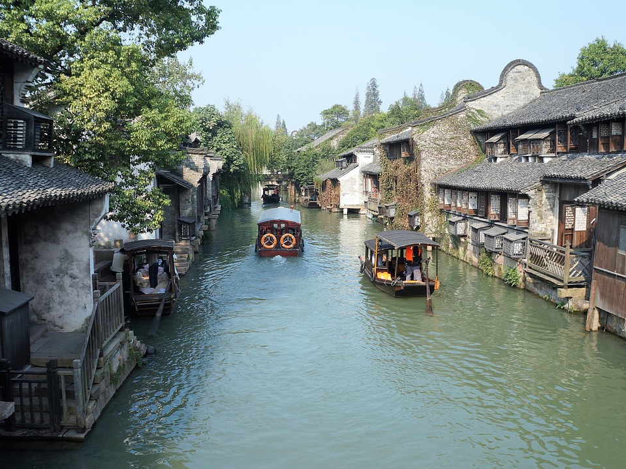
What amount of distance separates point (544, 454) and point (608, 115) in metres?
12.5

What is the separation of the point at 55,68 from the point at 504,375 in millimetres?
15173

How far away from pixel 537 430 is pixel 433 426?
2058 mm

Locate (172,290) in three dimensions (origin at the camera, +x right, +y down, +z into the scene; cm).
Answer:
(-473, 188, 1910)

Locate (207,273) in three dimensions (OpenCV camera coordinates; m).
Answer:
(-4.81, 1.79, 26.08)

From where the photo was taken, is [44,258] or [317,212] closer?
[44,258]

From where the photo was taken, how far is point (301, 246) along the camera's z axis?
3139cm

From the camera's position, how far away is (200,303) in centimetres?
2084

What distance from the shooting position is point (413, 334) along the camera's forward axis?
1781cm

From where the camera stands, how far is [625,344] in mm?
15802

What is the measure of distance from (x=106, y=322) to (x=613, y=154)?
56.0ft

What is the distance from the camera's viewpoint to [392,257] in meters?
23.2

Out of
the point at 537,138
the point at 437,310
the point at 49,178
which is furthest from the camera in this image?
the point at 537,138

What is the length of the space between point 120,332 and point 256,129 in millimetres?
39515

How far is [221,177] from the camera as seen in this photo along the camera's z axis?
53.1 meters

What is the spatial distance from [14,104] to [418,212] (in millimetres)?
24805

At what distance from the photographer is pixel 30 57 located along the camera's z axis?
1256 centimetres

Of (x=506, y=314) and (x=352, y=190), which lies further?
(x=352, y=190)

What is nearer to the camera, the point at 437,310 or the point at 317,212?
the point at 437,310

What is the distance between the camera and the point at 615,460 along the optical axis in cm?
1046

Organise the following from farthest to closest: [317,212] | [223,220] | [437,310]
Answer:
[317,212] > [223,220] > [437,310]

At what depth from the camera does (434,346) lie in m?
16.7

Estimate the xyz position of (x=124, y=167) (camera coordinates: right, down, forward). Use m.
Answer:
(-5.48, -1.93, 16.53)
